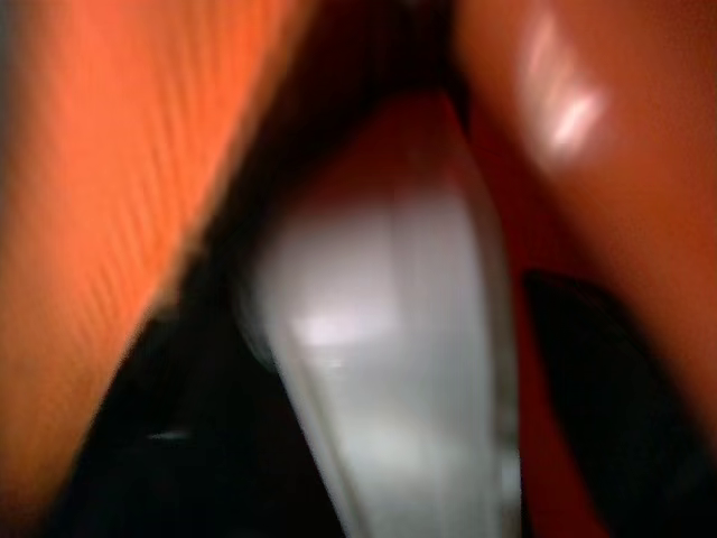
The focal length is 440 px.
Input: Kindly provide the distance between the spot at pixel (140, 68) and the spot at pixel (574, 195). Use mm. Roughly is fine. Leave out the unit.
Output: 71
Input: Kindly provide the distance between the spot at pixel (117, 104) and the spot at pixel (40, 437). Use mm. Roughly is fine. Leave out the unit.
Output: 53
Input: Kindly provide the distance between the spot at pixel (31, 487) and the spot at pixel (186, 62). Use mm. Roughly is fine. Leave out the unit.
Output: 69
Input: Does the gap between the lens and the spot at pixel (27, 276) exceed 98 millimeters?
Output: nope
